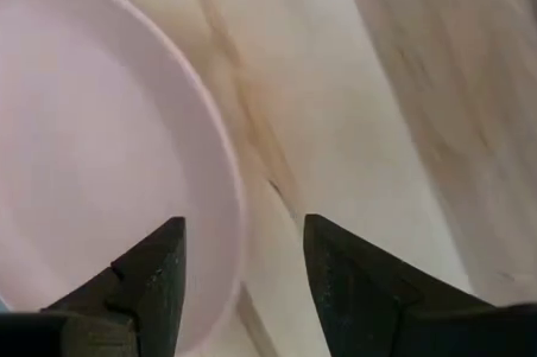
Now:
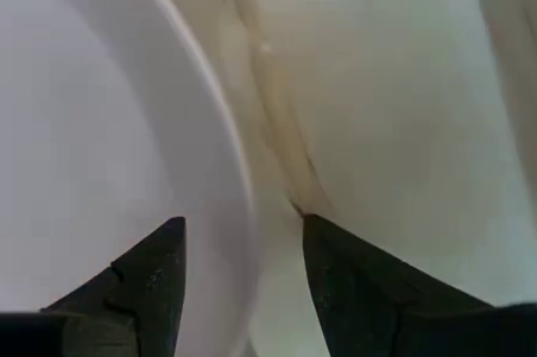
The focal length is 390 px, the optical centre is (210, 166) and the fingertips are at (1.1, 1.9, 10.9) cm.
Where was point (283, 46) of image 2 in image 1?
[256, 75]
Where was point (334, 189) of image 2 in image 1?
[300, 173]
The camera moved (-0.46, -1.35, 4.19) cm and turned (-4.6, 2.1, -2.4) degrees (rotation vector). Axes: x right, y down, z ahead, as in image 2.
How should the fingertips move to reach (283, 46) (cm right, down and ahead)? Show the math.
Match in image 1: (256, 75)
Lens distortion: small
Corrected for the turn = (256, 75) rotated by (4.6, -2.1, 2.4) degrees = (247, 43)
Parallax in x = 247 − 283 = -36 px
Pixels from centre = 247 − 210 = 37 px
Depth = (focal length × move right − pixels from centre × move ahead) ÷ parallax = (390 × (-0.46) − 37 × 4.19) ÷ (-36) = (-179.4 − 155.03) ÷ (-36) = -334.43 ÷ (-36) = 9.3 cm
Right of the camera = (x − centre x) × depth ÷ focal length = (283 − 210) × 9.3 ÷ 390 = 1.7 cm
Down from the camera = (y − centre y) × depth ÷ focal length = (46 − 166) × 9.3 ÷ 390 = -2.9 cm
Offset = (right, down, depth) − fingertips = (1.7, -2.9, 9.3) − (1.1, 1.9, 10.9) = (0.6, -4.8, -1.6) cm
If I closed now, would that point be between the fingertips? no
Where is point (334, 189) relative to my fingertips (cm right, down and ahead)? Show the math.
Match in image 1: (300, 173)
Lens distortion: small
Corrected for the turn = (300, 173) rotated by (4.6, -2.1, 2.4) degrees = (285, 145)
Parallax in x = 285 − 334 = -49 px
Pixels from centre = 285 − 210 = 75 px
Depth = (focal length × move right − pixels from centre × move ahead) ÷ parallax = (390 × (-0.46) − 75 × 4.19) ÷ (-49) = (-179.4 − 314.25) ÷ (-49) = -493.65 ÷ (-49) = 10.1 cm
Right of the camera = (x − centre x) × depth ÷ focal length = (334 − 210) × 10.1 ÷ 390 = 3.2 cm
Down from the camera = (y − centre y) × depth ÷ focal length = (189 − 166) × 10.1 ÷ 390 = 0.6 cm
Offset = (right, down, depth) − fingertips = (3.2, 0.6, 10.1) − (1.1, 1.9, 10.9) = (2.1, -1.3, -0.8) cm
If I closed now, would that point be between the fingertips? maybe
